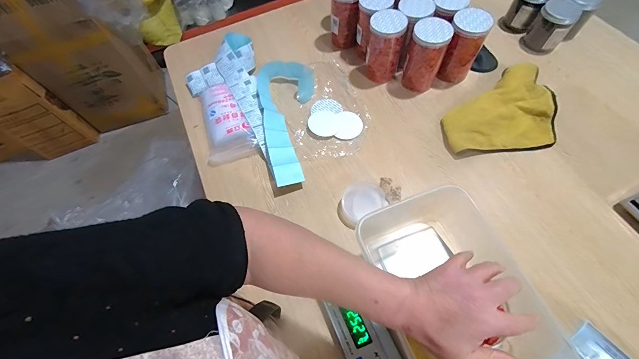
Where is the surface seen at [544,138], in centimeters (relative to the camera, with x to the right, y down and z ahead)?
(50.7, -9.1, 63.8)

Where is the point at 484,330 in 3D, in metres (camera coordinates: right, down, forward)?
(0.158, 0.144, 0.271)

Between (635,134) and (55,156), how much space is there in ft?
8.743

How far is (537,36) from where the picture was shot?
29.51 inches

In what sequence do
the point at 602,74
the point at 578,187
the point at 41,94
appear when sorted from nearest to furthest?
the point at 578,187
the point at 602,74
the point at 41,94

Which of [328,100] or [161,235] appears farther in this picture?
[328,100]

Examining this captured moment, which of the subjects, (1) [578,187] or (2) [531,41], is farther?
(2) [531,41]

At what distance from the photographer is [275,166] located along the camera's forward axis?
62.9cm

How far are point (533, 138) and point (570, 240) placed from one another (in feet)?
0.748

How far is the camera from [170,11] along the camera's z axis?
1.626m

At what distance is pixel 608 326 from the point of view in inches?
19.31

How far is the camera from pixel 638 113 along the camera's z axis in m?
0.655

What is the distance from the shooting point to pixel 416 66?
2.216 feet

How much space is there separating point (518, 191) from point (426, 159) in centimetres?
19.6

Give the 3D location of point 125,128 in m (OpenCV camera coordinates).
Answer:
(-1.229, -0.325, 1.799)

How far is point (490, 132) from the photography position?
640 millimetres

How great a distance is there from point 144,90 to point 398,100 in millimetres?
1565

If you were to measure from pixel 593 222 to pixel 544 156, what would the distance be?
157 mm

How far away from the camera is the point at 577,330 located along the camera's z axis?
1.576 ft

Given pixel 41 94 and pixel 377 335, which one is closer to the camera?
pixel 377 335

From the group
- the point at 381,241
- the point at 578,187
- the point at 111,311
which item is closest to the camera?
the point at 111,311

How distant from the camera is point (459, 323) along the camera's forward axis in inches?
10.78

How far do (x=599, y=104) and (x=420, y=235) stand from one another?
1.953ft
